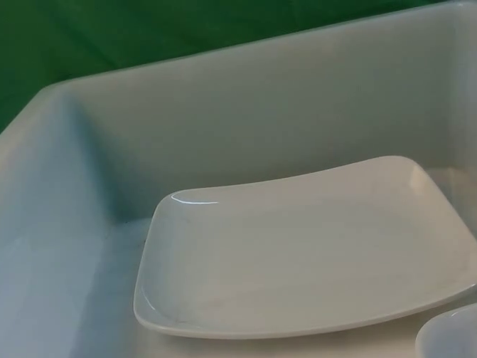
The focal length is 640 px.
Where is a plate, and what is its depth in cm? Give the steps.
Pixel: (324, 251)
Opposite edges: (136, 281), (465, 226)
Apparent size = sqrt((465 - 136)^2 + (281 - 226)^2) = 334 px
Physical size: about 22.9 cm
Distance from the camera = focal length * physical size / apparent size = 640 * 22.9 / 334 = 43.9 cm
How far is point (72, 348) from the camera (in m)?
0.44
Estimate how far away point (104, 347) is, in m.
0.43
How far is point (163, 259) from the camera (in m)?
0.49
